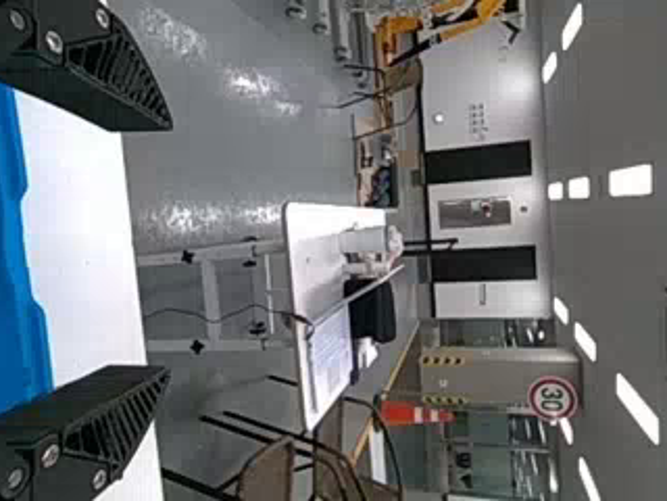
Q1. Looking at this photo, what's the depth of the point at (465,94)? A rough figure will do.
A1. 8.6 m or so.

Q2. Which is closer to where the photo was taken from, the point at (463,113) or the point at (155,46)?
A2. The point at (155,46).

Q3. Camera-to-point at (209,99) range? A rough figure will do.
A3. 2.1 m or so.

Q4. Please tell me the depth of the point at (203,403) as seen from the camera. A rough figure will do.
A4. It's about 1.9 m away.

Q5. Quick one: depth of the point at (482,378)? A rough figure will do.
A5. Its depth is about 7.7 m.

